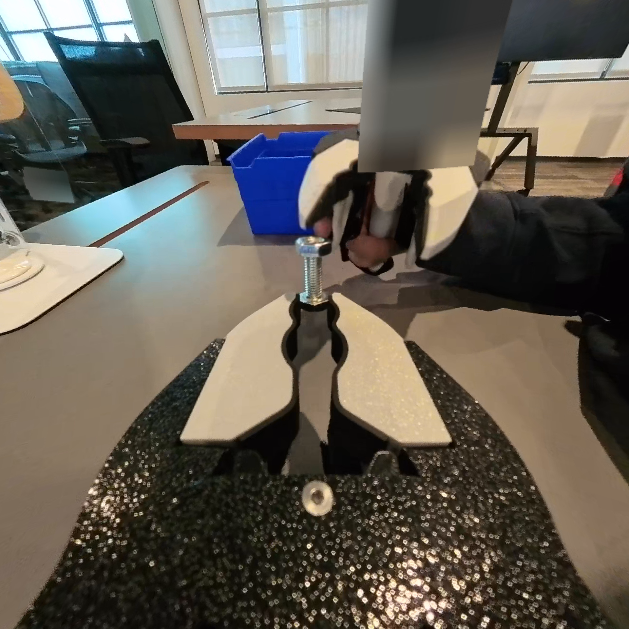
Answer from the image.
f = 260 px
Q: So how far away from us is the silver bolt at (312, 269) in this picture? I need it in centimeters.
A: It's about 11.5 centimeters away.
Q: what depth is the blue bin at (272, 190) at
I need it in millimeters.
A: Estimated at 344 millimeters.
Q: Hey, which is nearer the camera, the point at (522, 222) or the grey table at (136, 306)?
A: Going with the point at (522, 222).
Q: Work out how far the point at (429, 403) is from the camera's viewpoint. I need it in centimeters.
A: Close to 7.3 centimeters.
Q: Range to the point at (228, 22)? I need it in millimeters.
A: Around 3078 millimeters.
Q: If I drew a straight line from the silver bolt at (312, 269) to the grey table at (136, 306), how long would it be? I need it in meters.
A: My estimate is 0.246 meters.
